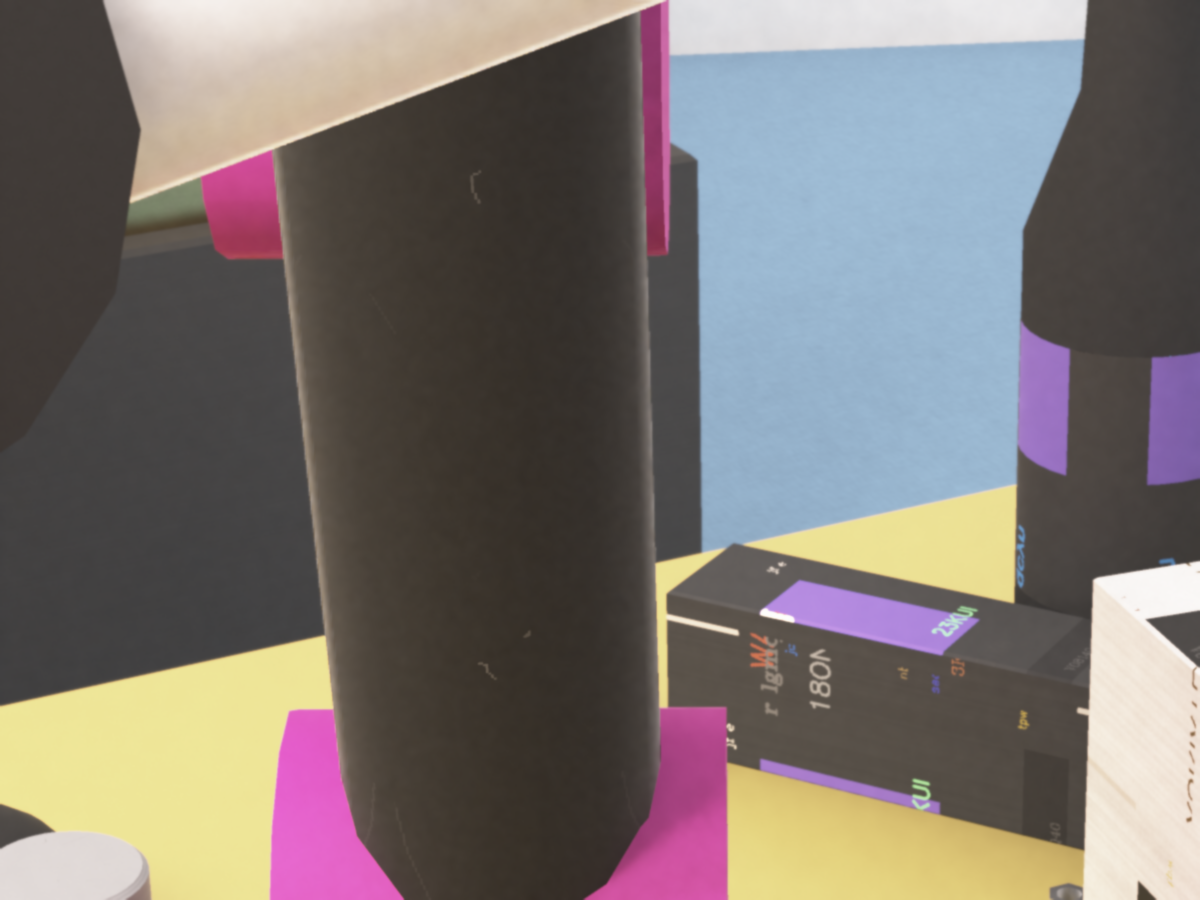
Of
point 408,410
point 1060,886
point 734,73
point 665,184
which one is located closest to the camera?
point 408,410

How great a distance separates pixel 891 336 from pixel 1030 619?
2.480 m

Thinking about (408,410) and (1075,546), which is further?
(1075,546)

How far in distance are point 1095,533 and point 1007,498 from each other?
7.37 inches

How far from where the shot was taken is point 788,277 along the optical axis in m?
3.602

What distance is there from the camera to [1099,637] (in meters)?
0.878

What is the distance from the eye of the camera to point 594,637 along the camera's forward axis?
552 mm

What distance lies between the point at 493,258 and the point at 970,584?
0.630m

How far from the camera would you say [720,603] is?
0.991m

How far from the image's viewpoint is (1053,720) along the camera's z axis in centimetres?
94.9

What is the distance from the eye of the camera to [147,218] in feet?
7.592

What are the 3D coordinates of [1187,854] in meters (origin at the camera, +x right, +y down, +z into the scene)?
(0.133, 0.091, 0.847)

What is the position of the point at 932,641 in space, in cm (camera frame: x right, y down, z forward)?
(8.6, 4.9, 96.6)

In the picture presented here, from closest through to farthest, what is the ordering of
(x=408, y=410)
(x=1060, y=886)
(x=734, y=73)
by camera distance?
(x=408, y=410) → (x=1060, y=886) → (x=734, y=73)

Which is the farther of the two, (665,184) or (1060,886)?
(1060,886)

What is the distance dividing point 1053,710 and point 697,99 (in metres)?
3.229

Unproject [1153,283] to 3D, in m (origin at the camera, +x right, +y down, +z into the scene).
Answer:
(0.141, -0.042, 0.955)

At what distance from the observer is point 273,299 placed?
234.0 cm

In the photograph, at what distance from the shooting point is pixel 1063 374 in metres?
0.974

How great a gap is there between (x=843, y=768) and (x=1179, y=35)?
0.210m

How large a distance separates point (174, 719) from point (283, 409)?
1.336 m

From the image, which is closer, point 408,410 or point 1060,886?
point 408,410

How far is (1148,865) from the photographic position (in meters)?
0.869
